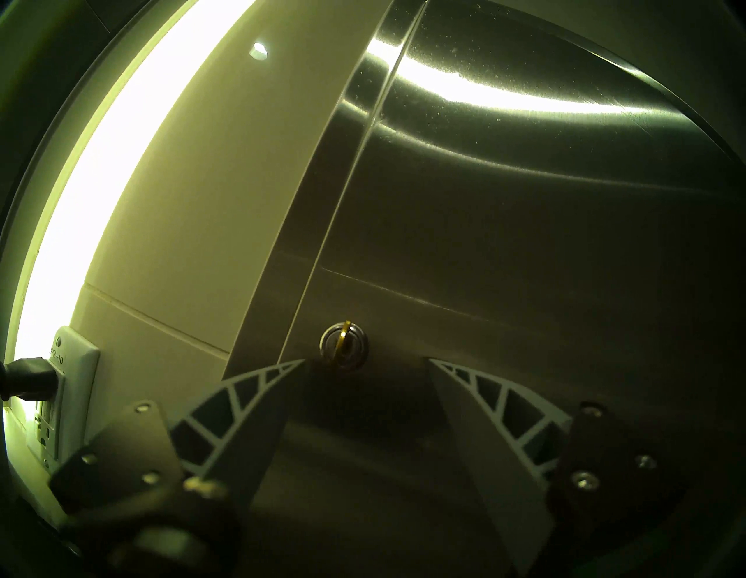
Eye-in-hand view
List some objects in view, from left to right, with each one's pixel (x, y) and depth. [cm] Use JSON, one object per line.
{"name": "metal key lock", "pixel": [344, 346], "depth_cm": 13.2}
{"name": "stainless steel cabinet", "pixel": [492, 189], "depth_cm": 14.3}

